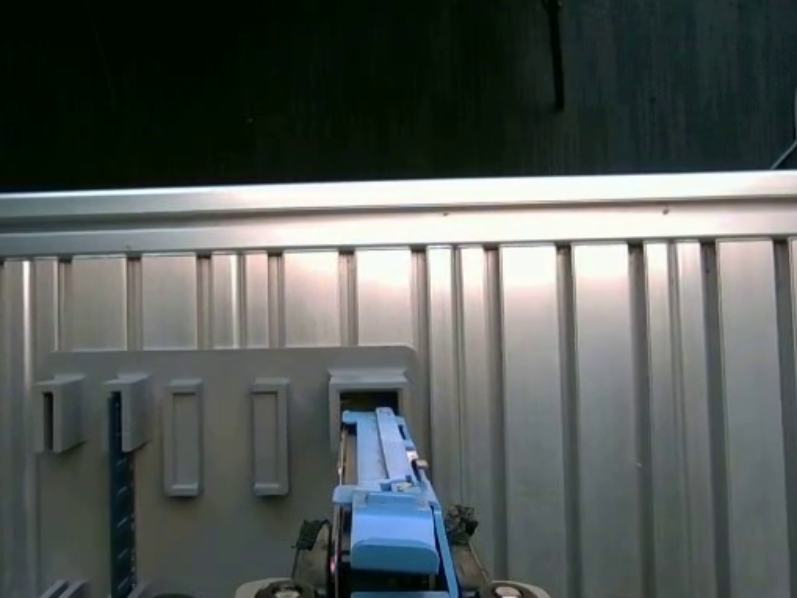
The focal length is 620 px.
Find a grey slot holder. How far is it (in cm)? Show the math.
Location: (271, 392)
Edges: (270, 379), (270, 495)
Apparent size = 495 - 379 = 116 px
True size ~ 6.0 cm
Depth = focal length * true size / apparent size = 620 * 6.0 / 116 = 32.1 cm
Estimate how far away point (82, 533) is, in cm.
33.1
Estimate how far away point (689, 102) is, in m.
1.106
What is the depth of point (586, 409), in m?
0.335
